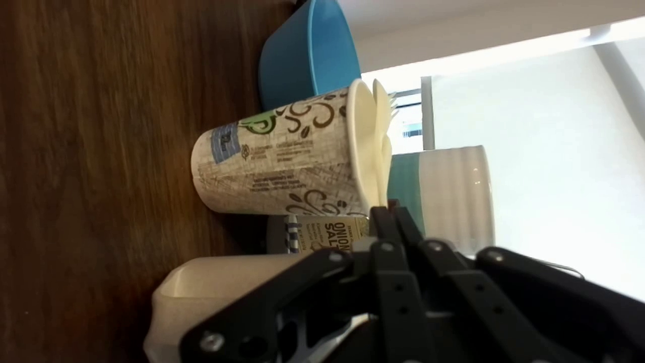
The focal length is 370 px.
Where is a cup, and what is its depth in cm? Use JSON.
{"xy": [283, 163], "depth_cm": 21.5}
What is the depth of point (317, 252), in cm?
12.4
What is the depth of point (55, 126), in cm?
16.6
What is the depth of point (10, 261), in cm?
14.5
